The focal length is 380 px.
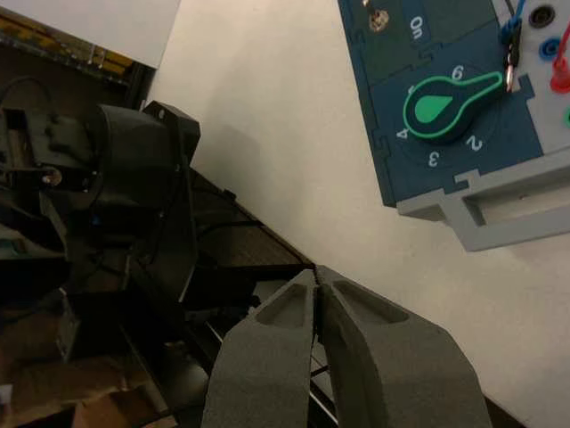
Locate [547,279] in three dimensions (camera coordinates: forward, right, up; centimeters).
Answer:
(28.6, 20.2, -5.0)

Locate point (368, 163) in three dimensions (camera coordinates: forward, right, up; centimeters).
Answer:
(40.3, 8.9, 5.4)

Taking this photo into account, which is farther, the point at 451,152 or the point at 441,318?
the point at 441,318

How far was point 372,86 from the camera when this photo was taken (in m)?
0.308

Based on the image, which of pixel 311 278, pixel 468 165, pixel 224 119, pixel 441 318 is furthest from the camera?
pixel 224 119

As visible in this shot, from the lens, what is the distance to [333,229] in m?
0.427

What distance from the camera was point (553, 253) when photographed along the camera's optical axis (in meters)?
0.285

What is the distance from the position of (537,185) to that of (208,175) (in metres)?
0.447

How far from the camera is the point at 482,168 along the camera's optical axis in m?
0.248

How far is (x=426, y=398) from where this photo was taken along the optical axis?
0.069m

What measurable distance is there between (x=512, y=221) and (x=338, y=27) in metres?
0.317

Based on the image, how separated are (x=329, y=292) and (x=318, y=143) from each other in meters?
0.356

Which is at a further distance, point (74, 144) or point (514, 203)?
point (74, 144)

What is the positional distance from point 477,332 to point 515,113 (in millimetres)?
183

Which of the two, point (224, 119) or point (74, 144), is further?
point (224, 119)

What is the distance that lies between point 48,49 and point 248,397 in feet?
4.093

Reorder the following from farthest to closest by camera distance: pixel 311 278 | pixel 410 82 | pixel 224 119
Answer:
pixel 224 119 → pixel 410 82 → pixel 311 278

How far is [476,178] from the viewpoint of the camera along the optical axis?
0.249 metres

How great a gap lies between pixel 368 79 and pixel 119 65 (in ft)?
3.143

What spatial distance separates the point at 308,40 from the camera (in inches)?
18.65

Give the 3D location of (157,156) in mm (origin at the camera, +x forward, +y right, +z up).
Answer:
(427, -143, 65)

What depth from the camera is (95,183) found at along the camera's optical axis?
408mm

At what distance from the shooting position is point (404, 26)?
0.963 feet
